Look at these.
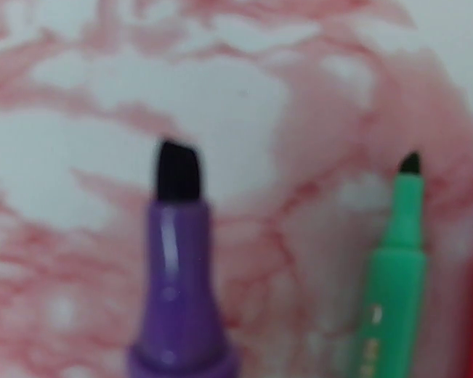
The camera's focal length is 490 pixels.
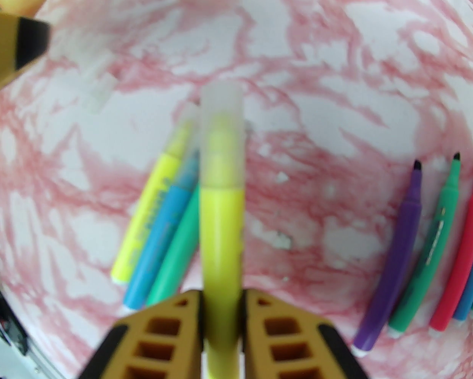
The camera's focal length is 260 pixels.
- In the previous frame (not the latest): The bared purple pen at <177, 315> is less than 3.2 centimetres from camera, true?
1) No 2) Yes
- 1)
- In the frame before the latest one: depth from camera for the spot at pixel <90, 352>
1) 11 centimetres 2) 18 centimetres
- 1)
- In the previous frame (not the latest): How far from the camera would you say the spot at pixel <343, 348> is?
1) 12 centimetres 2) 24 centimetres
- 1)
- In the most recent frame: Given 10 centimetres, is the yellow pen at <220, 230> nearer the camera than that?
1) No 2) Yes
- 2)
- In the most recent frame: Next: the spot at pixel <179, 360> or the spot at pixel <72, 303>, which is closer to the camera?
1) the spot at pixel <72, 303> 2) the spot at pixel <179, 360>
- 2)
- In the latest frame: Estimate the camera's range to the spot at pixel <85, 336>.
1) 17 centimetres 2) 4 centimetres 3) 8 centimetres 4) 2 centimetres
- 1)
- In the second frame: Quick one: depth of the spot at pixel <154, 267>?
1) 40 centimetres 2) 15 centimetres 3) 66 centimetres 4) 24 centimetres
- 2)
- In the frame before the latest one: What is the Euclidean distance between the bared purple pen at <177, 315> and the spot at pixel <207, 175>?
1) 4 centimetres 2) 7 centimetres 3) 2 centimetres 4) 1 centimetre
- 2)
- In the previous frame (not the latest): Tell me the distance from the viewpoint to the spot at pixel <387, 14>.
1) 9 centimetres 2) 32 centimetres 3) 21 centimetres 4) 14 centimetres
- 4)
